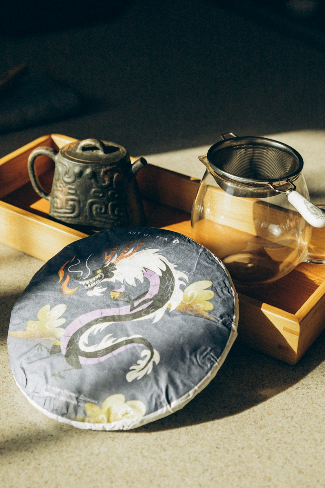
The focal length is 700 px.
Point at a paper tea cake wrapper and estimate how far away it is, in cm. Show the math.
Pixel: (123, 327)
Endpoints: (15, 378), (230, 278)
Span in pixels = sqrt((230 - 15)^2 + (378 - 278)^2) = 237 px
Real span: about 18.7 cm
Depth = focal length * real span / span in pixels = 700 * 18.7 / 237 = 55.2 cm
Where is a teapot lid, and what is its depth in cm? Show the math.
Pixel: (95, 152)
Endpoints: (60, 150), (128, 154)
Span in pixels = sqrt((128 - 60)^2 + (154 - 150)^2) = 68 px
Real span: about 6.5 cm
Depth = focal length * real span / span in pixels = 700 * 6.5 / 68 = 66.9 cm
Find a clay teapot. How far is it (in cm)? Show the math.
Pixel: (92, 184)
Endpoints: (29, 159), (142, 205)
Span in pixels = sqrt((142 - 29)^2 + (205 - 159)^2) = 122 px
Real span: about 11.9 cm
Depth = focal length * real span / span in pixels = 700 * 11.9 / 122 = 68.3 cm
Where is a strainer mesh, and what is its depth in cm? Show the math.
Pixel: (255, 161)
Endpoints: (212, 157), (297, 165)
Span in pixels = sqrt((297 - 212)^2 + (165 - 157)^2) = 85 px
Real span: about 7.8 cm
Depth = focal length * real span / span in pixels = 700 * 7.8 / 85 = 64.2 cm
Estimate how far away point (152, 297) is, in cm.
57.2
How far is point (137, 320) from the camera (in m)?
0.56
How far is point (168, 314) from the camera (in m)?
0.56
